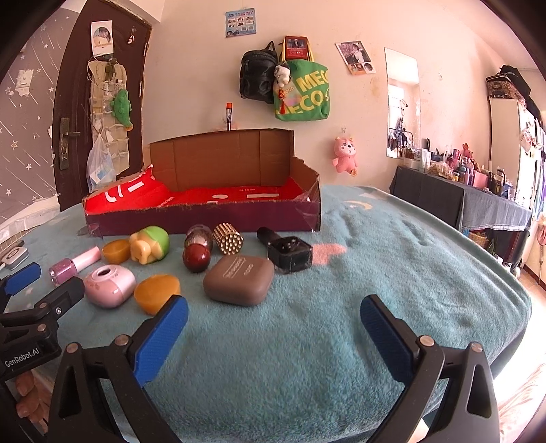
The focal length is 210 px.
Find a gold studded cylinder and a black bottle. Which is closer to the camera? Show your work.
Gold studded cylinder: at (228, 239), depth ≈ 20.5 cm
Black bottle: at (288, 252), depth ≈ 17.8 cm
Comparison: 17.8 < 20.5
Closer: black bottle
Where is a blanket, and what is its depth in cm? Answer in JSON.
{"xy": [392, 256], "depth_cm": 20.3}
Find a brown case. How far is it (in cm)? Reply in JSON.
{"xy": [239, 279], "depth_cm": 14.5}
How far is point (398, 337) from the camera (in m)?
0.066
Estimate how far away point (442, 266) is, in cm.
17.0
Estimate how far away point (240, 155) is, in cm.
45.5
